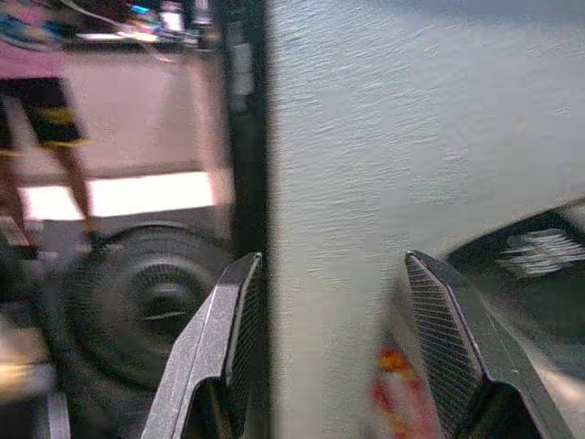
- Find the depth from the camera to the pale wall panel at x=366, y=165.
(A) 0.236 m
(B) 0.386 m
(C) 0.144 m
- B
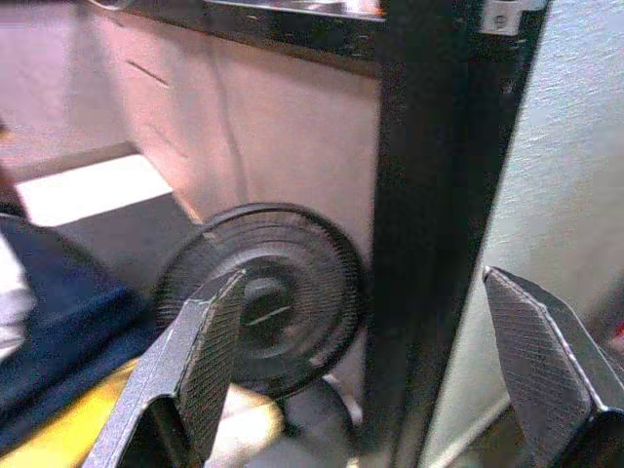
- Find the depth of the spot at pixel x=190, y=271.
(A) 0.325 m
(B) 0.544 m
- B
